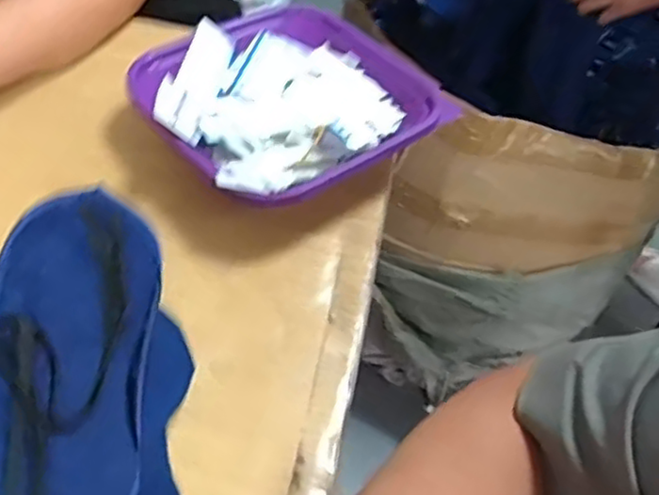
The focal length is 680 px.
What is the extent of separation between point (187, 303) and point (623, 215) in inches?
31.01

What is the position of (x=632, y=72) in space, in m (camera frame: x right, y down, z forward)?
(0.476, -0.277, 1.091)

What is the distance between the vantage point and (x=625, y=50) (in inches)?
43.98

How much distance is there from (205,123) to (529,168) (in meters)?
0.583

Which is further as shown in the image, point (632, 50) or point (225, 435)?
point (632, 50)

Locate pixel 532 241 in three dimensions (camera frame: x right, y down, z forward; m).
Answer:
(0.288, -0.010, 0.990)

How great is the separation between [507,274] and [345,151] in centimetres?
61.6

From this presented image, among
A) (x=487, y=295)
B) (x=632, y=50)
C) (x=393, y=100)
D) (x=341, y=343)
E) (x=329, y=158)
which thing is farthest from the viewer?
(x=632, y=50)

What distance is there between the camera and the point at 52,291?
344mm

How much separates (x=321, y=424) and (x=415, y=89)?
0.257 meters

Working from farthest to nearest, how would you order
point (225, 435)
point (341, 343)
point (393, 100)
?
1. point (393, 100)
2. point (341, 343)
3. point (225, 435)

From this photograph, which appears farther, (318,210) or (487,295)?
(487,295)

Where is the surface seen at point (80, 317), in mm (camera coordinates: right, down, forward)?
(-127, 35, 345)

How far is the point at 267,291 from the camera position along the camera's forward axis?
42.2 centimetres

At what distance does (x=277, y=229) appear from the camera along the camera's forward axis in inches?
17.87

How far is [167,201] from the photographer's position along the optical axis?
459 mm

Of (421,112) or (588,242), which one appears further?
(588,242)

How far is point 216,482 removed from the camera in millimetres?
347

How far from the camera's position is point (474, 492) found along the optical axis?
307mm

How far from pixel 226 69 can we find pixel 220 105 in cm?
4.1

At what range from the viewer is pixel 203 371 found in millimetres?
386

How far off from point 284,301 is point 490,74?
0.815 meters

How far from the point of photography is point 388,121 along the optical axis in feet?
1.631
